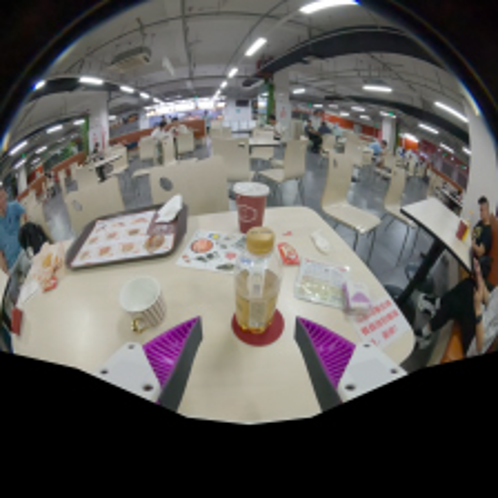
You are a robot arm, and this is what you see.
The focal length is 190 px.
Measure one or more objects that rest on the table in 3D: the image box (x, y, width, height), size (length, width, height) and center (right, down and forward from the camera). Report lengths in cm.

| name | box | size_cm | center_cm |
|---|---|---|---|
| white striped mug | [120, 276, 47, 55] | [8.8, 8.3, 5.7] | [-18.5, 10.0, 30.0] |

